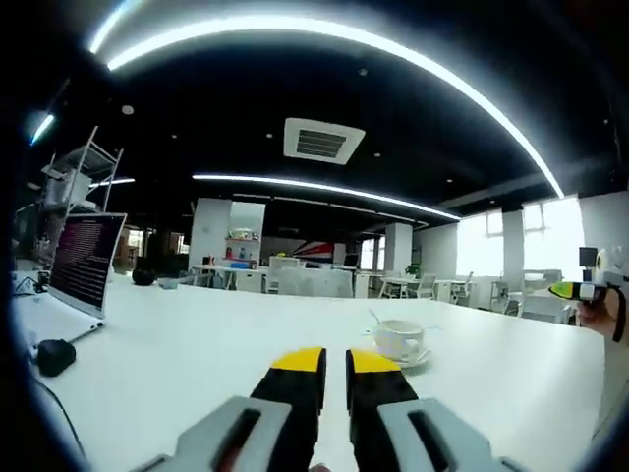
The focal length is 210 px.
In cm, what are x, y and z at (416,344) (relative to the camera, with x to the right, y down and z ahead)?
(14.6, 15.3, 31.1)

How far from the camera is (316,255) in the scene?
5151 mm

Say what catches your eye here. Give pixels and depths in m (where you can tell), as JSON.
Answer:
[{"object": "white tabletop", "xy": [197, 344], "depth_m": 0.311}, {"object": "spoon", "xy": [375, 317]}, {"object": "white coffee cup", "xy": [401, 338], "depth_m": 0.316}, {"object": "open laptop", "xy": [87, 261]}, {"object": "dark mouse", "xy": [55, 355]}]

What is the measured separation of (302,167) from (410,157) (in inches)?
70.20

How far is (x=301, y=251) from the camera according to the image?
508.0 cm

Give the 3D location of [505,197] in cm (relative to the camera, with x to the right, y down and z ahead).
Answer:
(356.4, -117.6, 299.3)

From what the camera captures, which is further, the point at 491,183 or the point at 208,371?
the point at 491,183

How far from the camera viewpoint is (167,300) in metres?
0.548

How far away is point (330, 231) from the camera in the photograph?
209.43 inches

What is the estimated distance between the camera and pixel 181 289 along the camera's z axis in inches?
30.64

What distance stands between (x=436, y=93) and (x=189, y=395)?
98.10 inches

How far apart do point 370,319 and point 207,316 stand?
524 mm

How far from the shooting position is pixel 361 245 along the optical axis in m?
5.414

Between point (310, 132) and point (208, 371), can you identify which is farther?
point (310, 132)

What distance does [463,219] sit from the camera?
4.759 metres

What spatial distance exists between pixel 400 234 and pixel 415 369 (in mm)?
5566

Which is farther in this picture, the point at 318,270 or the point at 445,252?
the point at 445,252

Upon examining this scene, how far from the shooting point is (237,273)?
112.33 inches
